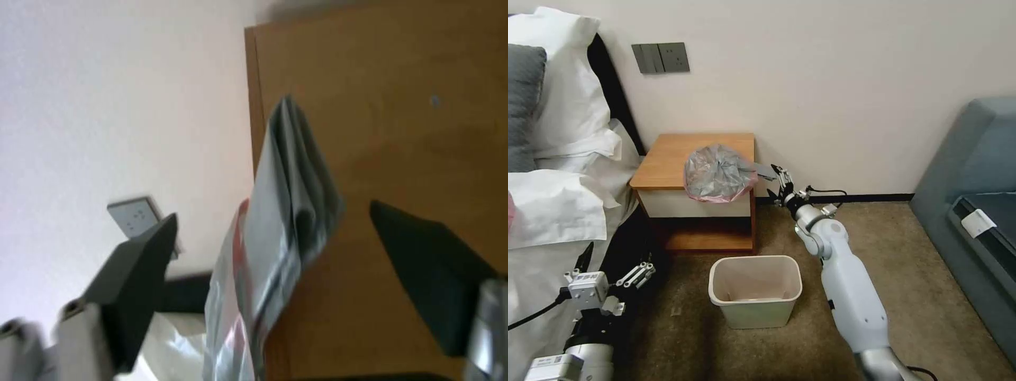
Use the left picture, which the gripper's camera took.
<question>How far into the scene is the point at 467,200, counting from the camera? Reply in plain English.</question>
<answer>Estimated at 16.6 cm.</answer>
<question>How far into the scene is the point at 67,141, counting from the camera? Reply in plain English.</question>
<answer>Estimated at 41.2 cm.</answer>
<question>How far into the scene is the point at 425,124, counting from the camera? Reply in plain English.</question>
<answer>Estimated at 20.4 cm.</answer>
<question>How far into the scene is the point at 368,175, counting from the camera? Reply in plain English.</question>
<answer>Estimated at 18.7 cm.</answer>
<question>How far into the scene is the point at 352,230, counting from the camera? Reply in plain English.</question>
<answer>Estimated at 16.8 cm.</answer>
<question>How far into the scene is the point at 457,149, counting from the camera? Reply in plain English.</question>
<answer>Estimated at 18.8 cm.</answer>
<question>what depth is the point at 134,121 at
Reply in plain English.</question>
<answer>Close to 40.0 cm.</answer>
